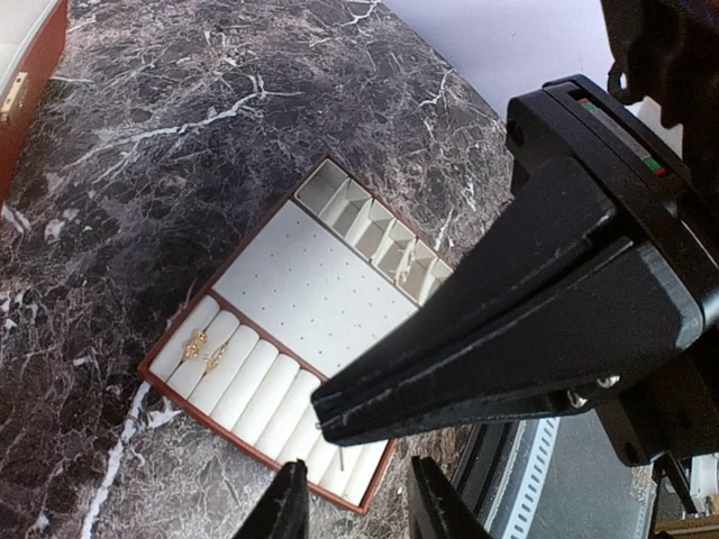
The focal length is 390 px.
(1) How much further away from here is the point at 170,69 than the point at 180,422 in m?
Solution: 0.083m, approximately.
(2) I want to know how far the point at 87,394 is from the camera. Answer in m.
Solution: Roughly 0.168m from the viewpoint.
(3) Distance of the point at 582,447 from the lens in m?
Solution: It's about 0.376m away.
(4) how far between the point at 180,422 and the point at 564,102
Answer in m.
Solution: About 0.226m, straight-line.
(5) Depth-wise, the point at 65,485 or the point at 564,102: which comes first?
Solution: the point at 564,102
